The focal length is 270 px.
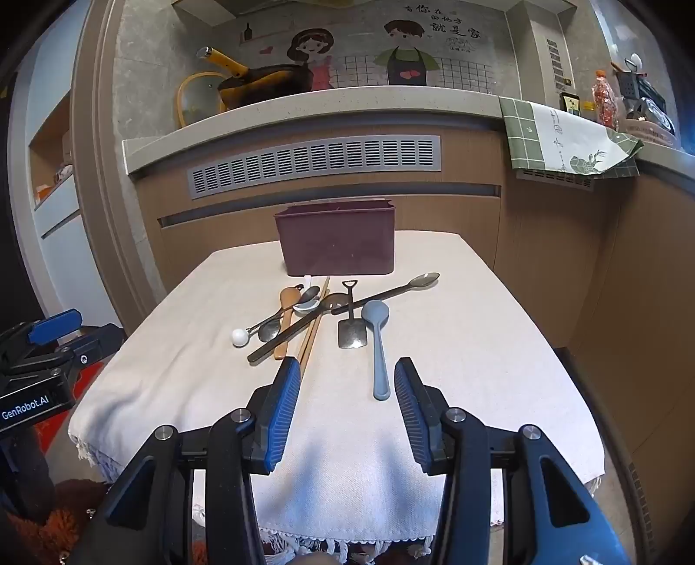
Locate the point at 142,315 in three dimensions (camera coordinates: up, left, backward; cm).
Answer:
(-5.8, 58.0, -60.0)

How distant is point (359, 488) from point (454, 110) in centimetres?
61.2

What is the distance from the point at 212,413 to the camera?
21.5 cm

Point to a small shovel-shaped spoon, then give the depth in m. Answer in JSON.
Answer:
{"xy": [351, 324], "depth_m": 0.317}

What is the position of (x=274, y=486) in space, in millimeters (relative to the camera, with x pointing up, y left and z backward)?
(-140, 52, -155)

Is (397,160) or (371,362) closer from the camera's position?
(371,362)

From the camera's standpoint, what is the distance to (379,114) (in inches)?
18.09

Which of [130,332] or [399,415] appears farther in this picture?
[130,332]

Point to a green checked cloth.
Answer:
[560, 139]

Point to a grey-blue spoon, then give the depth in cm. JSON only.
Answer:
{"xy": [378, 343], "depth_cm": 27.9}

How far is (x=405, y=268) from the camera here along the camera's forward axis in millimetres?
434

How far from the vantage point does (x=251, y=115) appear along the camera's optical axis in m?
0.445

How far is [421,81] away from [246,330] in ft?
3.724

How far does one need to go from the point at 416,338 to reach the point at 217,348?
0.777ft

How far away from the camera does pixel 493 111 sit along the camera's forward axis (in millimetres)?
403

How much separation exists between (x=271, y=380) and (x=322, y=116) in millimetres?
504

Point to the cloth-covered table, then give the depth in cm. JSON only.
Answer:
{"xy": [456, 304], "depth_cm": 33.3}

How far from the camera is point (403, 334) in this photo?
29.4 centimetres

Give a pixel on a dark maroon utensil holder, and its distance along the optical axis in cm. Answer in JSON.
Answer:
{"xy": [338, 239], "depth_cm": 39.8}

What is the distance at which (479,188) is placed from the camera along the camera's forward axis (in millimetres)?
524

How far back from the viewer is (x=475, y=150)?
0.474 m

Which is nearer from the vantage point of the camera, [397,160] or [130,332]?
[397,160]

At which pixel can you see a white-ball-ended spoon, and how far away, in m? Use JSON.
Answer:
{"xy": [239, 337], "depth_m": 0.297}
